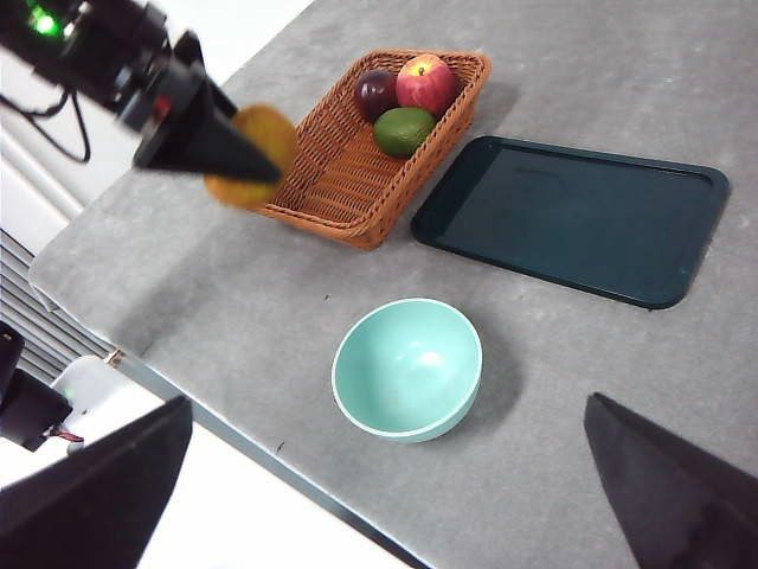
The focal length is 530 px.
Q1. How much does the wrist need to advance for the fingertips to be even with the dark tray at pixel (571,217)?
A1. around 394 millimetres

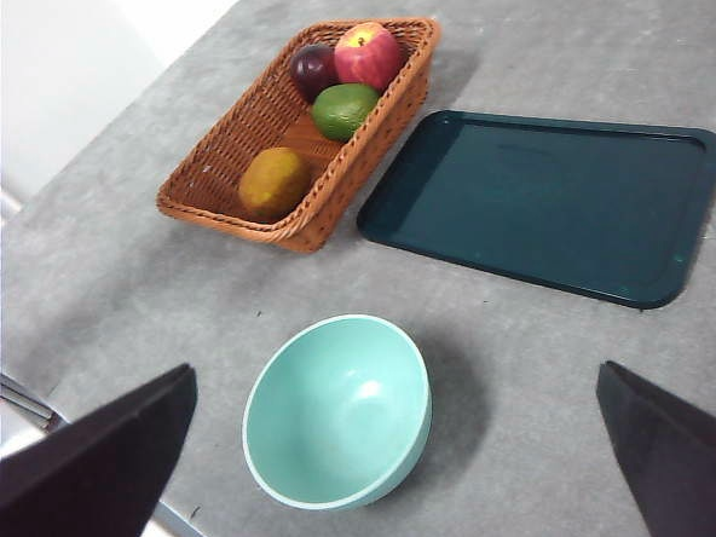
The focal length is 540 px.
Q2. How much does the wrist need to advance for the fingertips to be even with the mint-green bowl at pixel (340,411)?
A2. around 206 millimetres

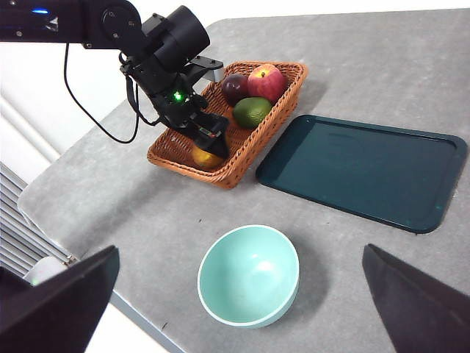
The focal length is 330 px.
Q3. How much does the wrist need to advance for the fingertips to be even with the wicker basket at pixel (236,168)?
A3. around 381 millimetres

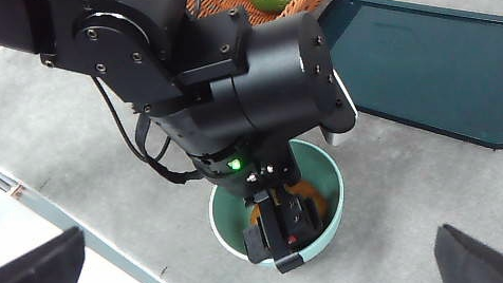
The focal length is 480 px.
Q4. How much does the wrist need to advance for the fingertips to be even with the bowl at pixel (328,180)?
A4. around 273 millimetres

